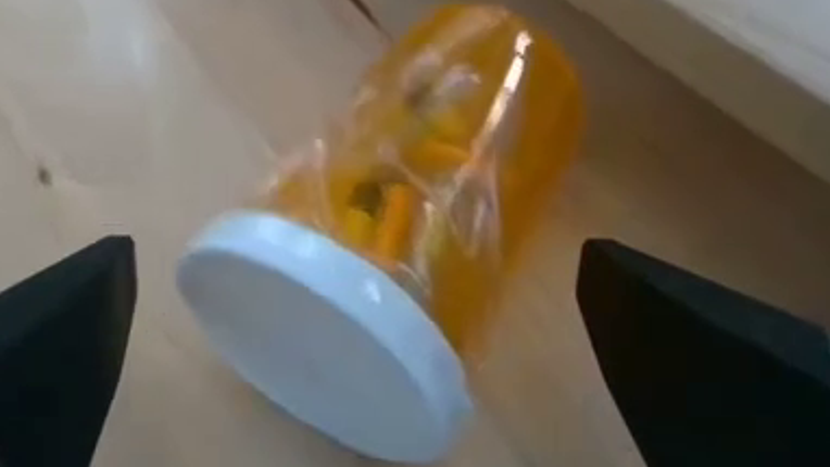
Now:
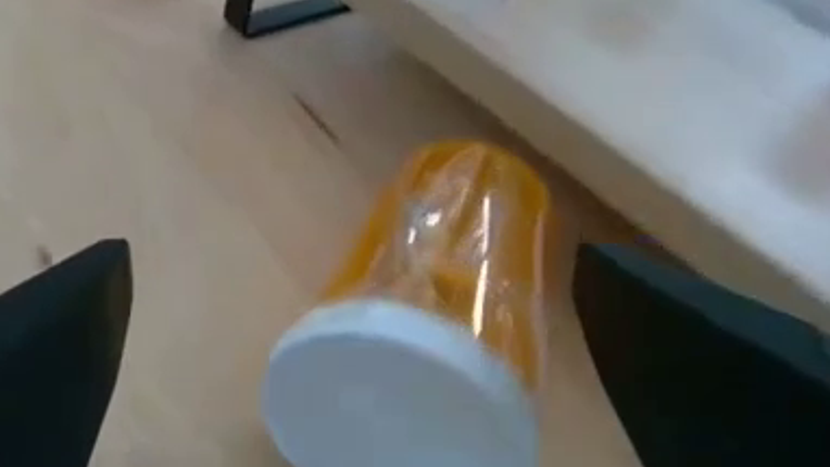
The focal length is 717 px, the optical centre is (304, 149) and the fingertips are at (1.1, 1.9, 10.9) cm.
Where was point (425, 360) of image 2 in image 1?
[318, 304]
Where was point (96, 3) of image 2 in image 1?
out of view
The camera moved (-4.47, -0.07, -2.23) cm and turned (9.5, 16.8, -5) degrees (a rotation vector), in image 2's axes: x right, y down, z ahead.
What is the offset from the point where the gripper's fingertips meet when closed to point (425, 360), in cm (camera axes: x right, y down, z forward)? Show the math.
Match in image 1: (318, 304)
Lens distortion: small
With the camera's turn undone = (318, 304) rotated by (-9.5, -16.8, 5) degrees = (77, 436)
Parallax in x = 77 - 425 = -348 px
Pixels from centre = 77 - 304 = -227 px
Depth = (focal length × move right - pixels from centre × move ahead) / parallax = (717 × (-4.47) - (-227) × (-2.23)) / (-348) = (-3204.99 - 506.21) / (-348) = -3711.2 / (-348) = 10.7 cm
Right of the camera = (x - centre x) × depth / focal length = (425 - 304) × 10.7 / 717 = 1.8 cm
Down from the camera = (y - centre y) × depth / focal length = (360 - 149) × 10.7 / 717 = 3.1 cm
From the fingertips = (right, down, depth) - fingertips = (1.8, 3.1, 10.7) - (1.1, 1.9, 10.9) = (0.7, 1.2, -0.2) cm
Between the fingers? maybe
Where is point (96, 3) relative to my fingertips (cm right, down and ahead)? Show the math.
Match in image 1: out of view, so can't triangulate
Depth ≈ 22.7 cm
Right of the camera = (x - centre x) × depth / focal length = (96 - 304) × 22.7 / 717 = -6.6 cm
Down from the camera = (y - centre y) × depth / focal length = (3 - 149) × 22.7 / 717 = -4.6 cm
From the fingertips = (right, down, depth) - fingertips = (-6.6, -4.6, 22.7) - (1.1, 1.9, 10.9) = (-7.7, -6.5, 11.8) cm
Between the fingers? no
